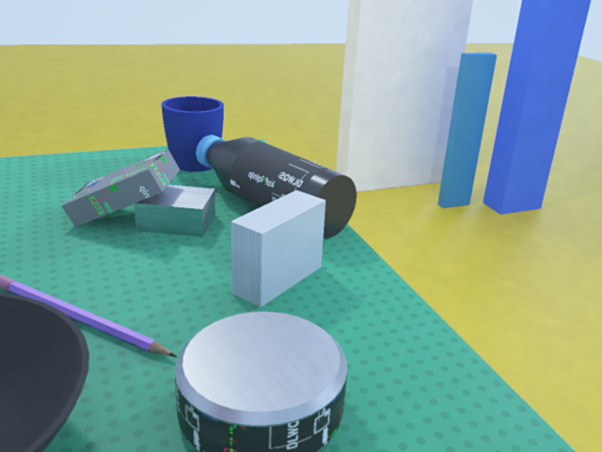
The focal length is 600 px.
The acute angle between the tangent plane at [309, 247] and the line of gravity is 0°.
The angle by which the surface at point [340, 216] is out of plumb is 0°.
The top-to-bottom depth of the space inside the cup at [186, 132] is 59 mm.
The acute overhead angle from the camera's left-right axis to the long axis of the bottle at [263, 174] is 46°.
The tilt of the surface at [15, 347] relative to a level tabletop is 49°.
